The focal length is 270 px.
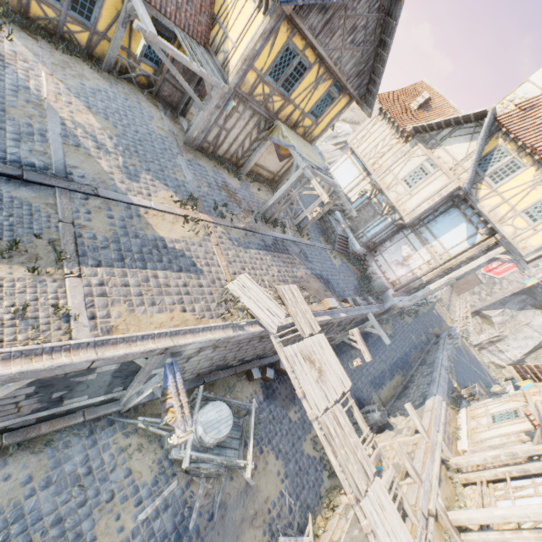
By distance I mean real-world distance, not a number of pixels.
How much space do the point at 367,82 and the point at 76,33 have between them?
1160cm

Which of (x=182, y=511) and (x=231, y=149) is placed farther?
(x=231, y=149)

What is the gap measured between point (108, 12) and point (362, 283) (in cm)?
1656

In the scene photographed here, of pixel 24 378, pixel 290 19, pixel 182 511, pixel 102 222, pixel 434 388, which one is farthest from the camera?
pixel 434 388

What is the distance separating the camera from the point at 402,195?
52.4ft

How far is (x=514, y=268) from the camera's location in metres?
39.5

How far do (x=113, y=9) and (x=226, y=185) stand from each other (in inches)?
274

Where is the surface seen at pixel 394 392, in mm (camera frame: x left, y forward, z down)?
(-8035, 17672, 7925)

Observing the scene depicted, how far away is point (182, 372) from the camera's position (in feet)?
26.7

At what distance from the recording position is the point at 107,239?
6.46 meters

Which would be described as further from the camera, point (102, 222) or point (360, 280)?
point (360, 280)

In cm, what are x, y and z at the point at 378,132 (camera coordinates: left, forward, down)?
(-746, 1872, -956)

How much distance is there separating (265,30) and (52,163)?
8.02 m

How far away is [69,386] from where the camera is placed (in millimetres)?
5555

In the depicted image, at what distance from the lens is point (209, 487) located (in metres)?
7.89

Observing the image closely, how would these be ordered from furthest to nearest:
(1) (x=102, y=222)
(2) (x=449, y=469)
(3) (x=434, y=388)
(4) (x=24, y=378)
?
(3) (x=434, y=388)
(2) (x=449, y=469)
(1) (x=102, y=222)
(4) (x=24, y=378)

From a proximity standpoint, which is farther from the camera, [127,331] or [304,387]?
[304,387]

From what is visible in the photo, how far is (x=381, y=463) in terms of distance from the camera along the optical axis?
27.6ft

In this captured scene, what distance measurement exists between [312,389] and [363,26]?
13000 mm

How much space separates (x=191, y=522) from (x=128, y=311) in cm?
603

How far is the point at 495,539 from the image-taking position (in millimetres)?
8117

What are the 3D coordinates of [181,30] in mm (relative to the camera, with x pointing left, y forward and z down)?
(3449, 10461, -9300)

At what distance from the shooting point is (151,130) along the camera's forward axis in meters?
10.5
